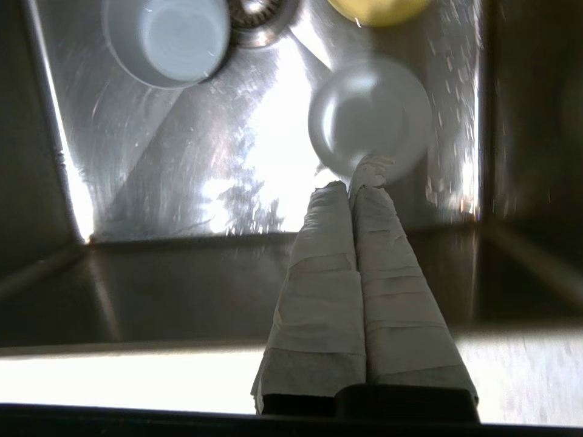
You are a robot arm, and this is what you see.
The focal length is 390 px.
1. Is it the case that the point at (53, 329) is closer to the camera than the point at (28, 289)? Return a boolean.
true
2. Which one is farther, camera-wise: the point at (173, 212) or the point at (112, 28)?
My answer is the point at (173, 212).
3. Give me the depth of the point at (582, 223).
Roughly 24.7 cm from the viewpoint.
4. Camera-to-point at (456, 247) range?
I'd estimate 36.5 cm.
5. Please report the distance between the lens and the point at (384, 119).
Depth: 40.3 cm.
